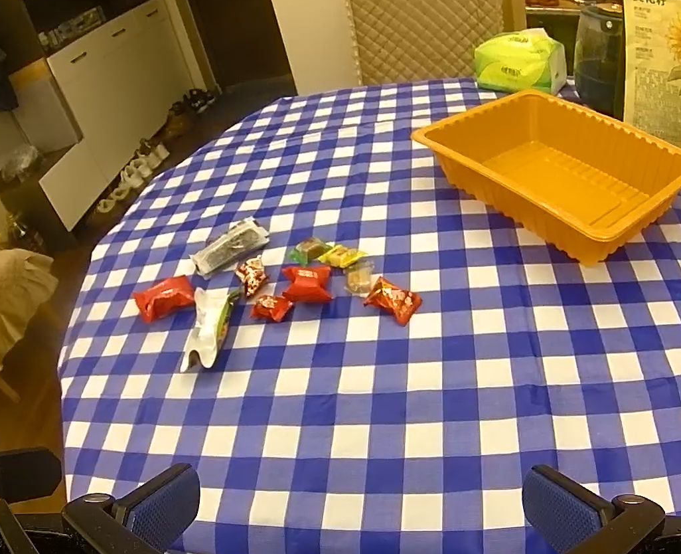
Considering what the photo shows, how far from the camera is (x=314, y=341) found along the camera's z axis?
441mm

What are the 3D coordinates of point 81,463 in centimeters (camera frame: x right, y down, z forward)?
(-24.3, 16.4, 39.4)

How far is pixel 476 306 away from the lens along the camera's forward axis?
1.412 feet

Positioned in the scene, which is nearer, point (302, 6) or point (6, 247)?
point (302, 6)

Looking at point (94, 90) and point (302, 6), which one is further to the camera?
point (94, 90)

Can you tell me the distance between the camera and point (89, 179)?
2328 mm

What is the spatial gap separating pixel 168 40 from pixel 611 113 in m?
3.068

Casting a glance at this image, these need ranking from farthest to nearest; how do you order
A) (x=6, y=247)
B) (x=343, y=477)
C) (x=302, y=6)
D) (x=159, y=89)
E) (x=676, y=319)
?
(x=159, y=89) > (x=6, y=247) > (x=302, y=6) > (x=676, y=319) > (x=343, y=477)

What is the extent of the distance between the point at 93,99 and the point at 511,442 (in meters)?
2.678

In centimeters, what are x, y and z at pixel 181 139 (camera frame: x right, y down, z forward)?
(-98.6, -88.1, 292.8)

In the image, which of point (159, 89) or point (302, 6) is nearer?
point (302, 6)

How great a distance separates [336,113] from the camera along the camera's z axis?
0.806m

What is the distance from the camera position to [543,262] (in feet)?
1.491

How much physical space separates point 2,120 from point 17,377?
4.395 feet

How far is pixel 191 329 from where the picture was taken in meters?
0.492

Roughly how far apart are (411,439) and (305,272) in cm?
19.5

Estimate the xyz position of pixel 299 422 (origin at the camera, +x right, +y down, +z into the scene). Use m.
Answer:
(-0.033, 0.114, 0.380)

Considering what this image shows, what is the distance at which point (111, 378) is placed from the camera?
465 mm

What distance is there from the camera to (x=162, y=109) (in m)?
2.932

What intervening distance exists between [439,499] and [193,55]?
3510 mm

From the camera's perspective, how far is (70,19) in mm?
2312

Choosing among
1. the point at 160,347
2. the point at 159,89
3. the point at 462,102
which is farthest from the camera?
the point at 159,89

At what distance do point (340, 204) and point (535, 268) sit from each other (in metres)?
0.246
